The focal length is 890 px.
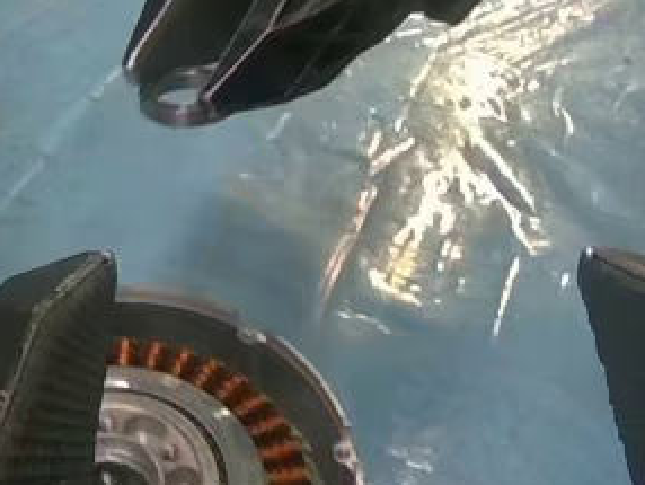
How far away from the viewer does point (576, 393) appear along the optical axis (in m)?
0.22

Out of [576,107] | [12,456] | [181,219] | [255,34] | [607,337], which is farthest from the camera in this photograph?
[576,107]

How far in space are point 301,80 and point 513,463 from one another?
99 millimetres

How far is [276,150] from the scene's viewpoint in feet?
0.96

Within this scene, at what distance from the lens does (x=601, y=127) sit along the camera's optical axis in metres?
0.32

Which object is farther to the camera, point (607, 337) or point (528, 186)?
point (528, 186)

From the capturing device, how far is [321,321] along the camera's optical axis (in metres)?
0.23

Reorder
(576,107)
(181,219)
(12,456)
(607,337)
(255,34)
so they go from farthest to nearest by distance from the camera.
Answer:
(576,107) > (181,219) > (255,34) > (607,337) > (12,456)

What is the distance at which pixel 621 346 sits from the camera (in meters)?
0.10

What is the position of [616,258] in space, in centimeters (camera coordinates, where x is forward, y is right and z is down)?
(10.1, 3.3, 0.2)

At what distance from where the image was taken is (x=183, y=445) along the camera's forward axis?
6.58 inches

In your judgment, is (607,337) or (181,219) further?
(181,219)

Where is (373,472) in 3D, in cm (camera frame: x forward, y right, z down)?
(19.9, 1.1, 5.1)

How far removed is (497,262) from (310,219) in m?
0.06

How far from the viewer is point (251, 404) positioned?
0.577 feet

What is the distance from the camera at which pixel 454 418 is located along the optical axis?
0.21 meters

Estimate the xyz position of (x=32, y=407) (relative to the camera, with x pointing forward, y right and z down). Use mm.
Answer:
(73, -24, 14)

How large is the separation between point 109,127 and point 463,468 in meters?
0.17

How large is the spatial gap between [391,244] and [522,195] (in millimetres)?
52

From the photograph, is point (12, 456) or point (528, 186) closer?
point (12, 456)

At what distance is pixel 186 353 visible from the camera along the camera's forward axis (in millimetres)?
185

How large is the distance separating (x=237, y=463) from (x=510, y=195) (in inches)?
5.98
